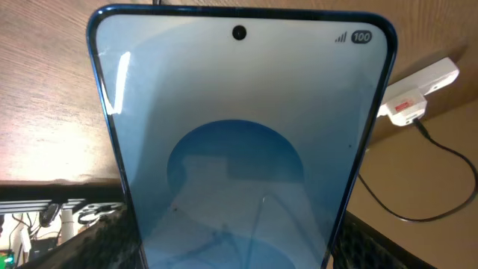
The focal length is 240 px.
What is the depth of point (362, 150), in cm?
7.1
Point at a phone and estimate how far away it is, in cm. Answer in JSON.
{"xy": [241, 89], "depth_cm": 6.4}
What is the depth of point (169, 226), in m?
0.089
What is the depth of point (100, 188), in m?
0.404
